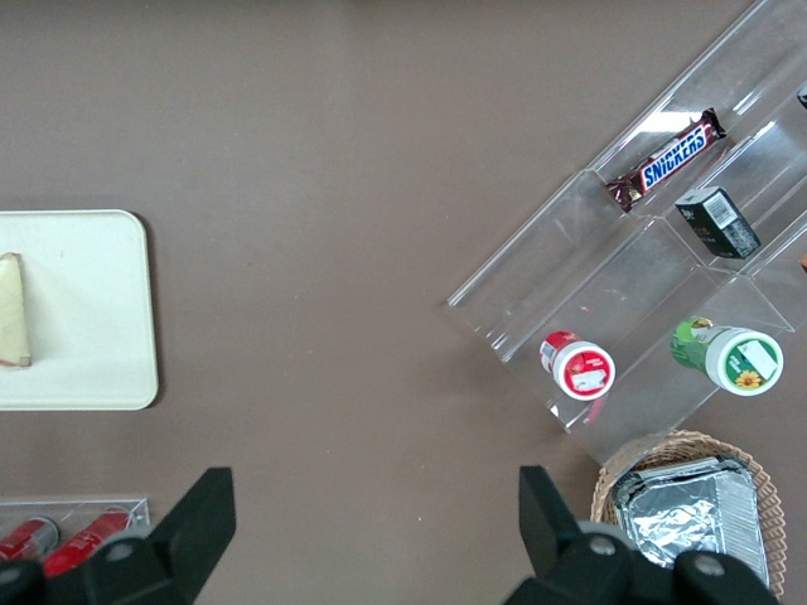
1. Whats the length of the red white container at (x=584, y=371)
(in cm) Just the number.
7.6
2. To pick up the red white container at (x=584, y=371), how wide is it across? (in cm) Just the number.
4.6
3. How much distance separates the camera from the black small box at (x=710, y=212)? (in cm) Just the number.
46.0
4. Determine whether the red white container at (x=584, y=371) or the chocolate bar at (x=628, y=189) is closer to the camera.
red white container
